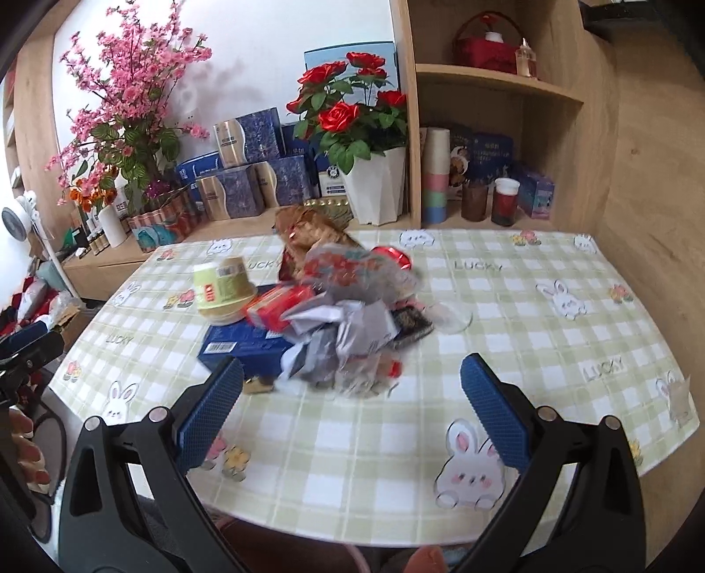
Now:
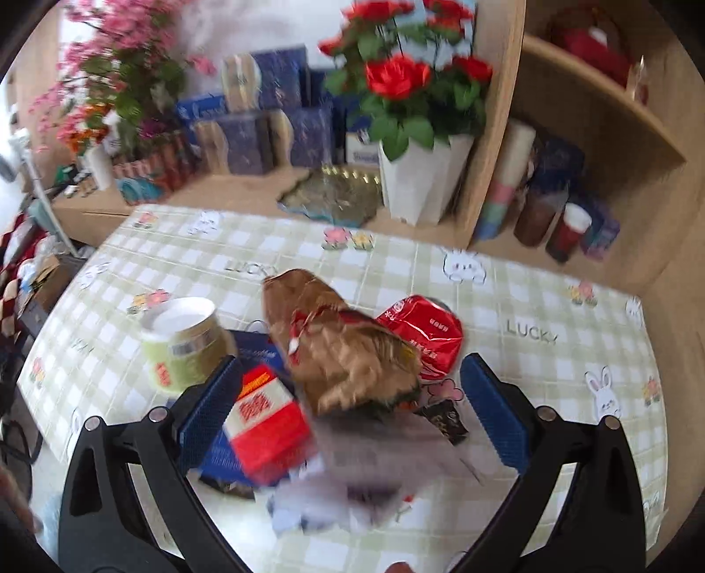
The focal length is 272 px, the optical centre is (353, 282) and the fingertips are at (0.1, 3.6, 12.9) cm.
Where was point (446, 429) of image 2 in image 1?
[413, 321]
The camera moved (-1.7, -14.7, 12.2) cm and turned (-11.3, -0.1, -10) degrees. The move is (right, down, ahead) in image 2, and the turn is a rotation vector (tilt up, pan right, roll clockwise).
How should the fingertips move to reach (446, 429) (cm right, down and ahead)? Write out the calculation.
Match in image 1: (413, 321)
Lens distortion: too large to triangulate
Depth by eye: about 22.3 cm
Right of the camera: about 8.9 cm
Down from the camera: about 14.1 cm
From the fingertips = (right, down, depth) - fingertips = (8.9, 14.1, 22.3) - (0.1, 3.6, 12.9) = (8.8, 10.5, 9.4) cm
Between the fingers? no
